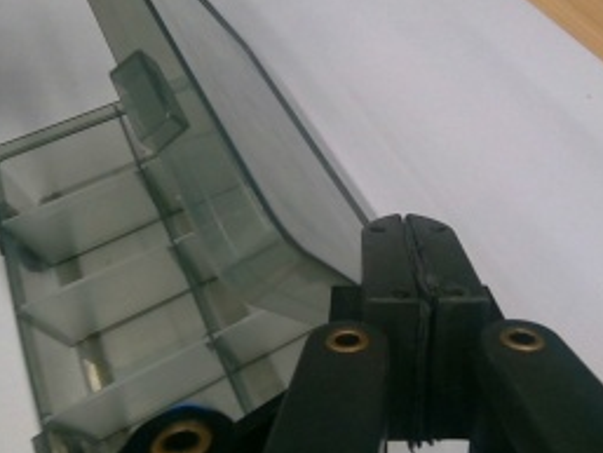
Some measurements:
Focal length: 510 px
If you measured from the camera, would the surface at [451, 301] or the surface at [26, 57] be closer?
the surface at [451, 301]
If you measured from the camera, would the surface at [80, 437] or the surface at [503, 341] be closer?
the surface at [503, 341]
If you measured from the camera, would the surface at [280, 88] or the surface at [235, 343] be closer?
the surface at [235, 343]
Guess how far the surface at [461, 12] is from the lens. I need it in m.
Close to 0.353 m.
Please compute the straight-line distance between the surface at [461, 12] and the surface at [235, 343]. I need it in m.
Looks like 0.282 m.
